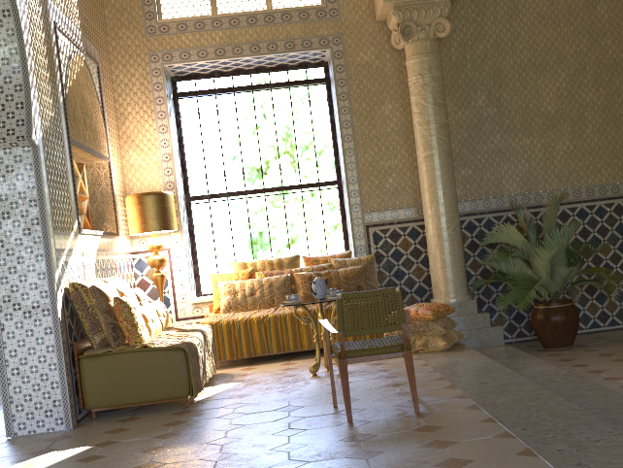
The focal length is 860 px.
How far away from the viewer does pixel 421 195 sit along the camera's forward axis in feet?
45.8

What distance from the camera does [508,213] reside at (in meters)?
14.6

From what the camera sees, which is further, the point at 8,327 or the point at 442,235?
the point at 442,235

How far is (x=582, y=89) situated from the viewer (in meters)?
14.7

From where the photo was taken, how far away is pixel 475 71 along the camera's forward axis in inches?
577

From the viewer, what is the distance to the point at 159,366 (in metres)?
9.83

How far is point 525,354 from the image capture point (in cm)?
1198

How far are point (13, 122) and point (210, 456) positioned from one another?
4.36 meters

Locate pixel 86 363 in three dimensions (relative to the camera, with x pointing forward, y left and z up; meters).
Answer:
(9.82, 2.53, -1.47)

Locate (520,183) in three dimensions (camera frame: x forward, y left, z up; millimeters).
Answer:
(14647, -3601, 878)

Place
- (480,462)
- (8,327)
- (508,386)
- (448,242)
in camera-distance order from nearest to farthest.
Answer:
(480,462) < (508,386) < (8,327) < (448,242)

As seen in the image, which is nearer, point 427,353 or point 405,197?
point 427,353

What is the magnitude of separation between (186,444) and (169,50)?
8.34 m

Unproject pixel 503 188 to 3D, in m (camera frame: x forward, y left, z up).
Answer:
(14.64, -3.29, 0.78)

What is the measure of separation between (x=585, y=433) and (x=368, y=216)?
27.4 ft

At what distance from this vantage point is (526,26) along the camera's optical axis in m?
14.7

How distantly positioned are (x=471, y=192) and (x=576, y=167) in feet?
6.27

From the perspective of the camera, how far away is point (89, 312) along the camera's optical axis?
1010 centimetres

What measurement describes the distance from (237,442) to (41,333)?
115 inches

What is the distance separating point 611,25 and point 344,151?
16.9 ft

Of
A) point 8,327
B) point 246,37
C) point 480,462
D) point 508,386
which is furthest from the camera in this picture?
point 246,37

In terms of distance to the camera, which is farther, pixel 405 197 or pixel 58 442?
pixel 405 197

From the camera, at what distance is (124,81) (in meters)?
14.5
